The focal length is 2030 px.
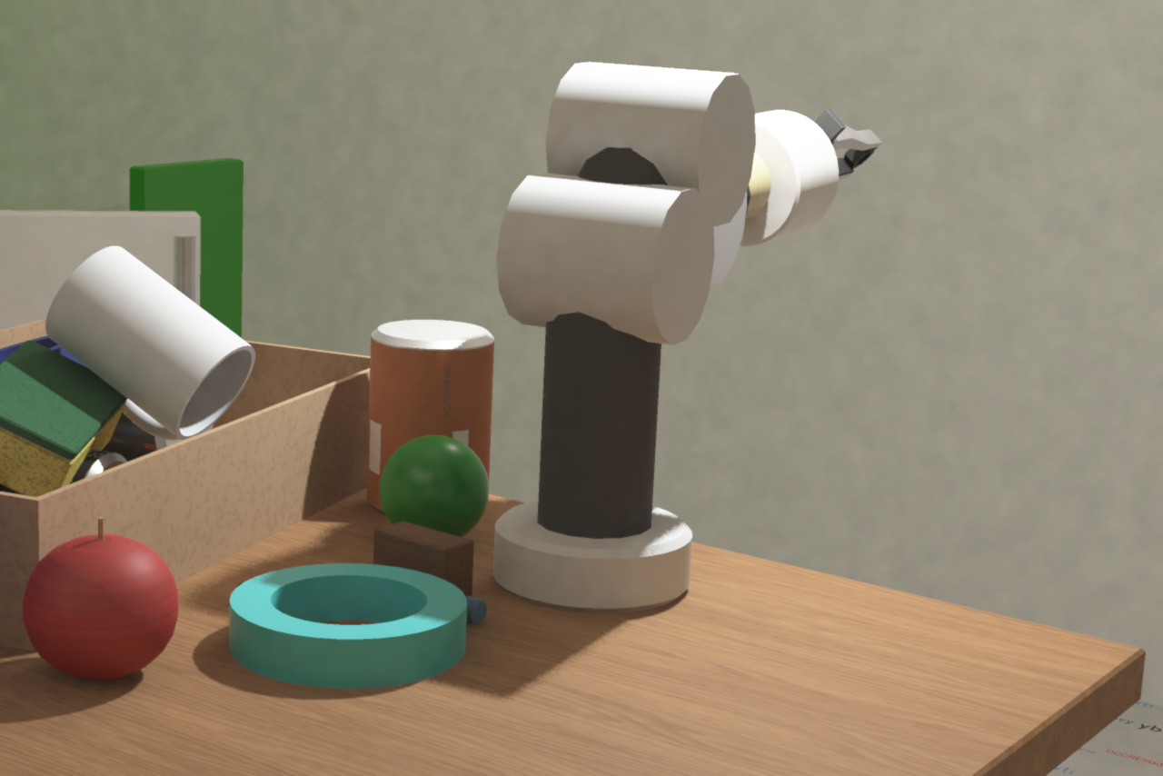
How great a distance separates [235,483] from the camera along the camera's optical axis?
1.121 meters

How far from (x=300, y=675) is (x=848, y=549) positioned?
2.795 m

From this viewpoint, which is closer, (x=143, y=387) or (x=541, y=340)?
(x=143, y=387)

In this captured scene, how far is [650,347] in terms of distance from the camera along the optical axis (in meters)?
1.059

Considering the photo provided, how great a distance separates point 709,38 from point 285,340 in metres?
1.142

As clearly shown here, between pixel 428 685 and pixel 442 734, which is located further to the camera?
pixel 428 685

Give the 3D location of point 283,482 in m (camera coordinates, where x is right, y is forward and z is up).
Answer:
(-0.172, 1.173, -0.054)

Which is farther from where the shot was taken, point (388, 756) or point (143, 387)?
point (143, 387)

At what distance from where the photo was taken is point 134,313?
1.115 meters

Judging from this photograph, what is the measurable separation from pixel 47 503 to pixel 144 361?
6.64 inches

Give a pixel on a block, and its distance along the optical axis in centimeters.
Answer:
[426,552], 105.5 centimeters

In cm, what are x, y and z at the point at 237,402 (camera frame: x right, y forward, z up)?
(-22.7, 134.1, -0.9)

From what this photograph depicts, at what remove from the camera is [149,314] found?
1.116 m

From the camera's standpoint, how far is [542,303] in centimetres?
105.3

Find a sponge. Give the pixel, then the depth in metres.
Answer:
[51, 418], 1.085 metres

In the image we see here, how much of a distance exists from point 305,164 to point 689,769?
3.341 meters

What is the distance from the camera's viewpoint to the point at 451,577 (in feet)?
3.460

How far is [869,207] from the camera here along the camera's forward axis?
3532 millimetres

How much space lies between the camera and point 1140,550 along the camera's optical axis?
3404mm
